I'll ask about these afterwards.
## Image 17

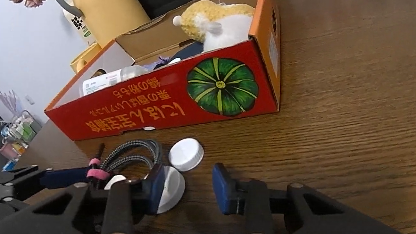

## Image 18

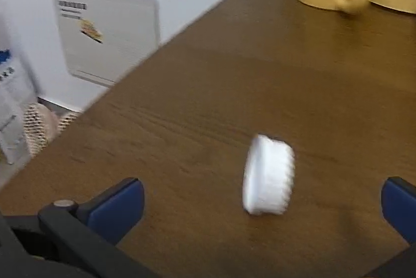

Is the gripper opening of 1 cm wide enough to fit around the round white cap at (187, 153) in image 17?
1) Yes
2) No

2

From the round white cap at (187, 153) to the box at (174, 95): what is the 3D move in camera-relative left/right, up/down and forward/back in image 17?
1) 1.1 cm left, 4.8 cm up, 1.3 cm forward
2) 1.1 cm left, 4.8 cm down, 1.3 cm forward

1

